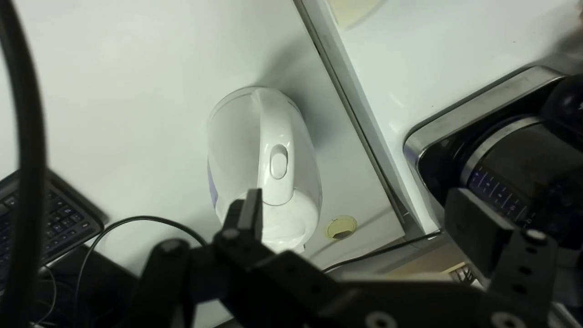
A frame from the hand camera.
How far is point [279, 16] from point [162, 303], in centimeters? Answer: Just about 45 centimeters.
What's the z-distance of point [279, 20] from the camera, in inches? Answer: About 19 inches.
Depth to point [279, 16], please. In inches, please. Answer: 18 inches or so.
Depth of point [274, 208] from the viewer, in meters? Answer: About 0.34 meters.
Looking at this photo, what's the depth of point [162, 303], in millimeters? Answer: It's about 85 millimeters away.
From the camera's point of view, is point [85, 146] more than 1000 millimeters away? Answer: Nope.
